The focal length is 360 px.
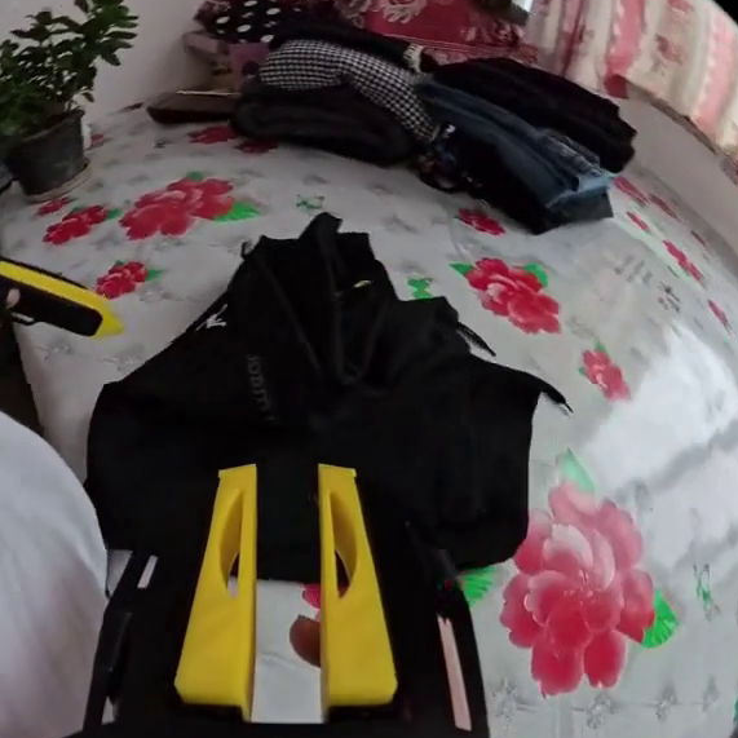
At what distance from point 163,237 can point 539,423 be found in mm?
510

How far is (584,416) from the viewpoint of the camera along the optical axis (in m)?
0.361

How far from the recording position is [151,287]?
1.262ft

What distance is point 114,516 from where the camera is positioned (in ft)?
0.673

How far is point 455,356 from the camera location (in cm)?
35.7

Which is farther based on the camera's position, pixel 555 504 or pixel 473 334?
pixel 473 334

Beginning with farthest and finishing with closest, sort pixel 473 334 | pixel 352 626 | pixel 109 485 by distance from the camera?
pixel 473 334 → pixel 109 485 → pixel 352 626

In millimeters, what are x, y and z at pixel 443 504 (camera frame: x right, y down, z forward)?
(61, 99, 266)

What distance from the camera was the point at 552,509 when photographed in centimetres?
28.9

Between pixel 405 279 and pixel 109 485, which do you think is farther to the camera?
pixel 405 279

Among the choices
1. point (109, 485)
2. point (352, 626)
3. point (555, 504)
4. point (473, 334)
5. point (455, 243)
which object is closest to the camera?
point (352, 626)

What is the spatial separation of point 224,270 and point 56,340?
21.6 cm

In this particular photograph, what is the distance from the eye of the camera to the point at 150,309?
0.362m

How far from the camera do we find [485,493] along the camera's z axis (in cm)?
27.8

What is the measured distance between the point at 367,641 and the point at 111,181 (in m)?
0.844

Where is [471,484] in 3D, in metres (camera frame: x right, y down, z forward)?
(0.084, 0.085, 0.278)

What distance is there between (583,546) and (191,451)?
0.343 metres

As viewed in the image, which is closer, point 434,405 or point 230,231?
point 434,405

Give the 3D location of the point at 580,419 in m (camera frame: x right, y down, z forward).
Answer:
(0.223, 0.037, 0.358)

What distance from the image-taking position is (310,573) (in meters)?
0.224

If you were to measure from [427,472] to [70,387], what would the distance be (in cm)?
35.3

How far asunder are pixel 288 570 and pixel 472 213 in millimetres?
568

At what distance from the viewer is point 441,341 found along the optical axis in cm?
36.1
